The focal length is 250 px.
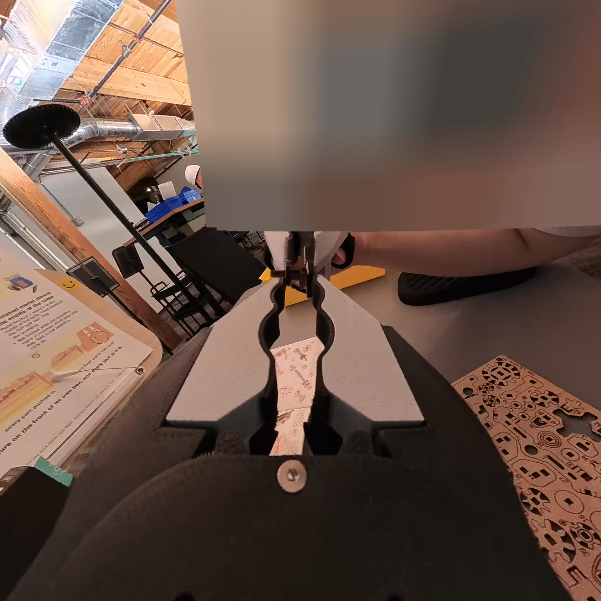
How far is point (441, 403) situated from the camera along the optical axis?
68mm

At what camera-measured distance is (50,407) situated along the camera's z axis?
308 mm

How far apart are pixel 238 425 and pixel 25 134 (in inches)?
91.50

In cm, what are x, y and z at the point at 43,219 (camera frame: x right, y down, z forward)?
(-239.4, -75.5, 234.5)

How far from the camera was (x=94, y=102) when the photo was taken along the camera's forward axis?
3897mm

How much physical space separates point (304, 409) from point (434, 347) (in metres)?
0.190

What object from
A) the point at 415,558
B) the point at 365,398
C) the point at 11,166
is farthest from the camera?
the point at 11,166

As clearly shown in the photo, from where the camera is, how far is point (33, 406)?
11.80 inches

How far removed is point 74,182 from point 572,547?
21.406ft

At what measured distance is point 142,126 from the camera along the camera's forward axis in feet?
13.357

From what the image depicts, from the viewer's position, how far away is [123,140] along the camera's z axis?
489.7cm

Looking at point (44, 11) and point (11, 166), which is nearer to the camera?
point (44, 11)

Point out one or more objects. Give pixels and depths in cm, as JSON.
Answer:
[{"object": "folded leaflet", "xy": [295, 374], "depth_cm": 41.8}, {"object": "bench", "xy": [487, 331], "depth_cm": 30.8}]

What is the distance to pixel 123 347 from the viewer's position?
397 mm

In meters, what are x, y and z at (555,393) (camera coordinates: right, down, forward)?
(0.225, 0.082, 0.223)

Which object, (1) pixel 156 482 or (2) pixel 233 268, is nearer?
(1) pixel 156 482

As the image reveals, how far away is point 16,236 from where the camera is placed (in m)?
3.605

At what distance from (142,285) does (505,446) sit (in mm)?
5172
